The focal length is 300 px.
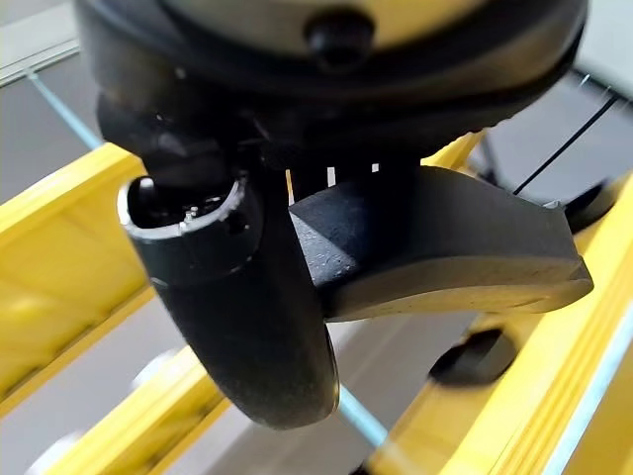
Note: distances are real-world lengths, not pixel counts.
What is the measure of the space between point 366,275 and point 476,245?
0.107 feet

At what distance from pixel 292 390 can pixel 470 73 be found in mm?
83

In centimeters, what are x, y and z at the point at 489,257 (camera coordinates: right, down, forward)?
(4.9, 0.3, 8.5)

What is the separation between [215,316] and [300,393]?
3.5 centimetres

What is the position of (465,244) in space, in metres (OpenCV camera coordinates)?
(0.041, -0.001, 0.082)

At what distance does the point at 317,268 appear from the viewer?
0.275 feet

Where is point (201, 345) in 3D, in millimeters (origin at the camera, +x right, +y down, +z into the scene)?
(-30, 26, 79)

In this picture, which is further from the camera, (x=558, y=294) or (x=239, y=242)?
(x=558, y=294)

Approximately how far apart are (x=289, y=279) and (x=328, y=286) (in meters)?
0.014

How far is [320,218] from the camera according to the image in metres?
0.092

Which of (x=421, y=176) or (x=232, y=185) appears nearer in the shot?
(x=232, y=185)

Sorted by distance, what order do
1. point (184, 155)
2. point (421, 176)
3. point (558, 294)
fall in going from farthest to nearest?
1. point (558, 294)
2. point (421, 176)
3. point (184, 155)

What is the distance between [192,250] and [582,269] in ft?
0.580

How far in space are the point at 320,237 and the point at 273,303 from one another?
2.7 centimetres

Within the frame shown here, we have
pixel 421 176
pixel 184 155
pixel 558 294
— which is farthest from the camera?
pixel 558 294

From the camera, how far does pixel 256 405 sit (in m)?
0.085

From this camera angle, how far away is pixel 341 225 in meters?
0.087

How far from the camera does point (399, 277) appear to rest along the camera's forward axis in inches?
3.15

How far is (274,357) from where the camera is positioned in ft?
0.253

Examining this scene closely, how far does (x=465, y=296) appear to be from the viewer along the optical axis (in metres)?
0.094

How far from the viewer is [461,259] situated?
8.1 centimetres

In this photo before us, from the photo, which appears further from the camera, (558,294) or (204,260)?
(558,294)

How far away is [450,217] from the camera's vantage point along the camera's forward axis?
0.274 ft
